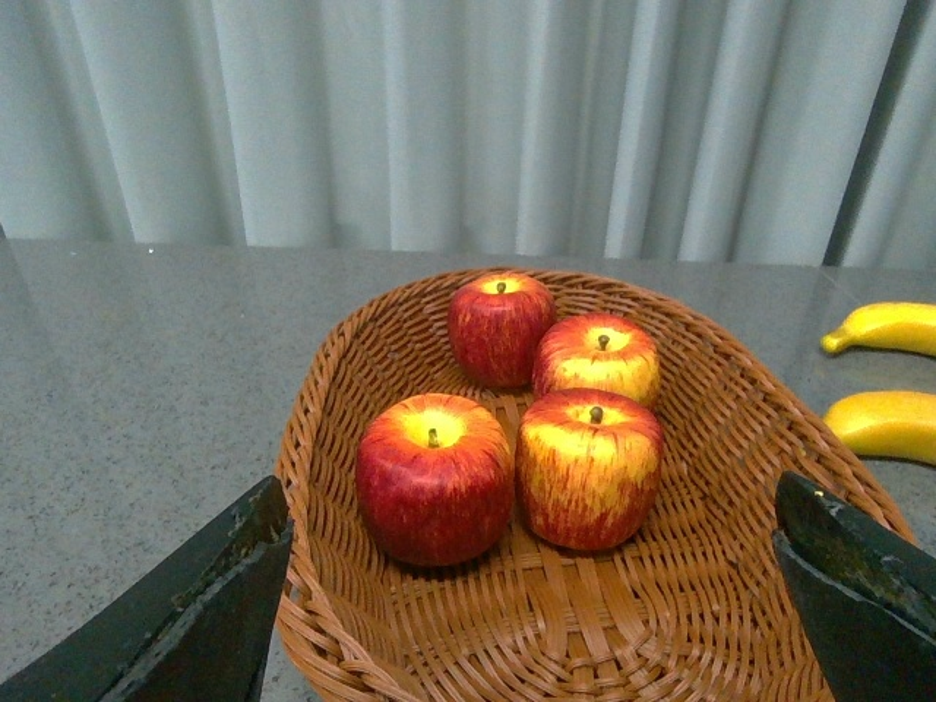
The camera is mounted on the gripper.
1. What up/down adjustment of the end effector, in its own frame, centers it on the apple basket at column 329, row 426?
down by 0.099m
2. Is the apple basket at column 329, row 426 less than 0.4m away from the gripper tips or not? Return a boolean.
true
